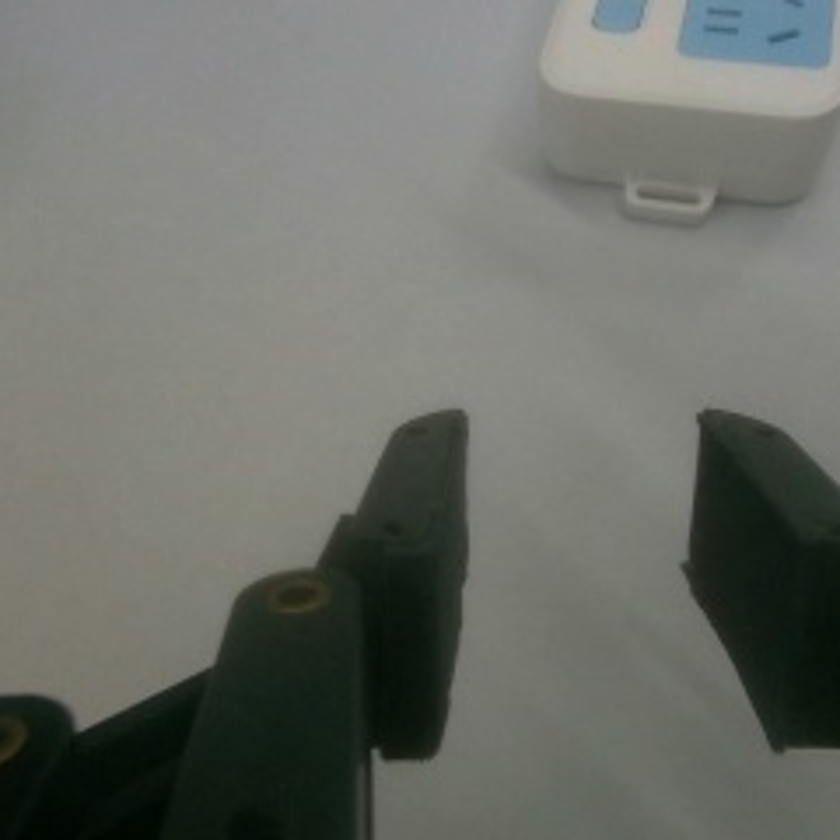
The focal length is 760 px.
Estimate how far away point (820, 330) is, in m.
0.175
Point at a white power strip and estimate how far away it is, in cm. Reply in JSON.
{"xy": [691, 85], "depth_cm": 17.0}
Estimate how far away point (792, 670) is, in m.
0.073
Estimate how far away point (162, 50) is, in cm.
23.6
